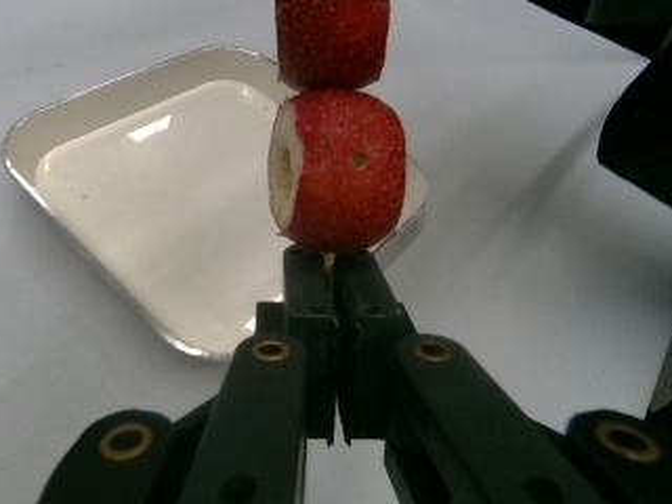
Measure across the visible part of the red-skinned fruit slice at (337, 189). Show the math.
Actual size ~ 3.0 cm
Opposite edges: (337, 89), (337, 250)
Size in pixels = 250 - 89 = 161 px
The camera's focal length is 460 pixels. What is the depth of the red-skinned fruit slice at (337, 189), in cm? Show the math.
Distance from the camera = focal length * actual size / size in pixels = 460 * 3.0 / 161 = 8.6 cm
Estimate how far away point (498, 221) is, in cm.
23.9
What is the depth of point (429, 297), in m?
0.201
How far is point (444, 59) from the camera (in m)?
0.333
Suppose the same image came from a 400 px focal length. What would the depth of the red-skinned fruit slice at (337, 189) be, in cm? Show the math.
Distance from the camera = focal length * actual size / size in pixels = 400 * 3.0 / 161 = 7.5 cm
